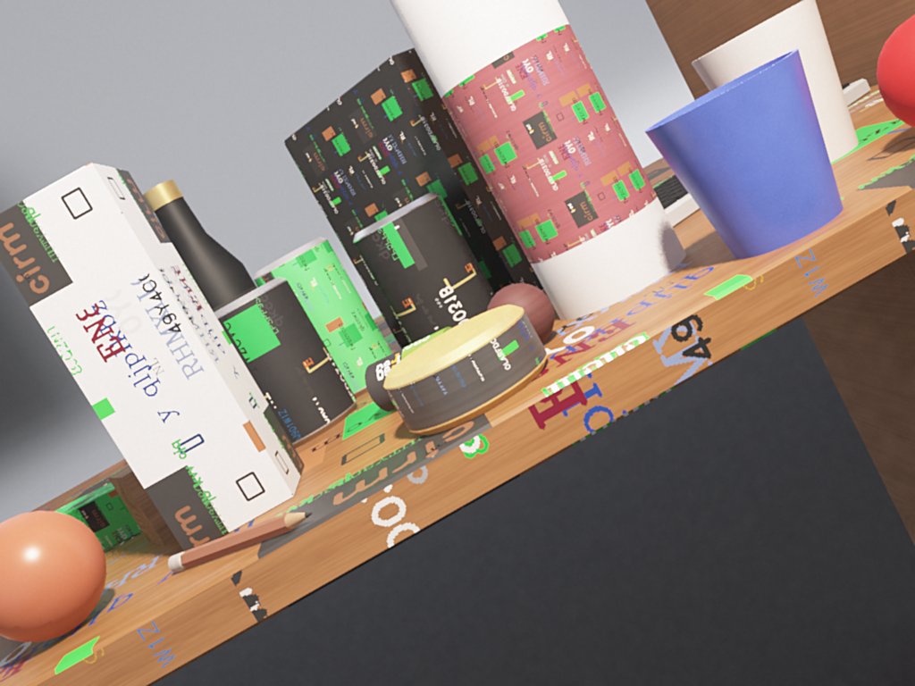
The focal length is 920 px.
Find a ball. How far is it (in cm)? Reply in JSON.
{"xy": [47, 575], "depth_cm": 45.8}
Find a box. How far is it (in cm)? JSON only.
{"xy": [148, 353], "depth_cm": 49.1}
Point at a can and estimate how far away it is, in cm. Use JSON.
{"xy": [465, 371], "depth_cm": 45.2}
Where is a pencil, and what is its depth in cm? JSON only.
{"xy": [237, 540], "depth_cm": 45.4}
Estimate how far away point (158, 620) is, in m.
0.43
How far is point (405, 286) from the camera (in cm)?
66.6
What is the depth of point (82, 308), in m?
0.48
